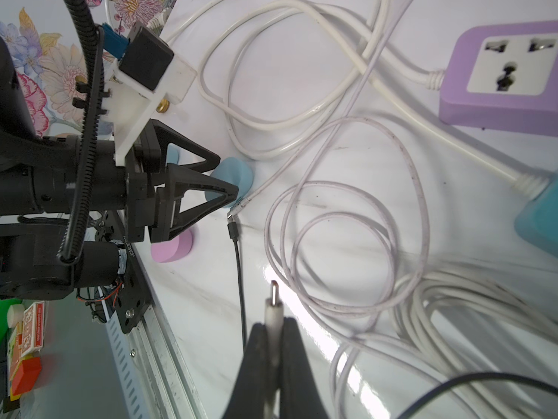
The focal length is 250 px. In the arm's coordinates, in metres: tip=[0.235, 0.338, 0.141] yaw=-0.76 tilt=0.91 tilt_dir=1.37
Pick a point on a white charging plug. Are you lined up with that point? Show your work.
White charging plug: pixel (272, 305)
Where the gripper would land if it went straight down: (348, 309)
Error right in the image: about 0.008 m (measured in the arm's xy plane; from this camera angle, the point appears left of the landing spot)
Error up in the image: about 0.013 m
Image right, in the arm's axes = (cos(yaw), sin(yaw)) = (cos(-0.76), sin(-0.76)) = (0.725, -0.689)
Image up, in the arm's axes = (-sin(yaw), cos(yaw)) = (0.689, 0.725)
Move = error right * image right + error up * image up = 0.008 * (0.725, -0.689) + 0.013 * (0.689, 0.725) = (0.015, 0.004) m
New position = tip + move = (0.235, 0.338) + (0.015, 0.004) = (0.250, 0.342) m
Distance to move = sqrt(0.015^2 + 0.004^2) = 0.016 m
Lined up (within 0.02 m)? 0.016 < 0.02, so yes
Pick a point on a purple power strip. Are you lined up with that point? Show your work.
Purple power strip: pixel (519, 79)
Where the gripper would land if it went straight down: (348, 309)
Error right in the image: about 0.109 m
Error up in the image: about 0.122 m
Image right, in the arm's axes = (cos(yaw), sin(yaw)) = (cos(-0.76), sin(-0.76)) = (0.725, -0.689)
Image up, in the arm's axes = (-sin(yaw), cos(yaw)) = (0.689, 0.725)
Move = error right * image right + error up * image up = 0.109 * (0.725, -0.689) + 0.122 * (0.689, 0.725) = (0.163, 0.013) m
New position = tip + move = (0.235, 0.338) + (0.163, 0.013) = (0.398, 0.351) m
Distance to move = sqrt(0.163^2 + 0.013^2) = 0.164 m
Lined up (within 0.02 m)? 0.164 >= 0.02, so no
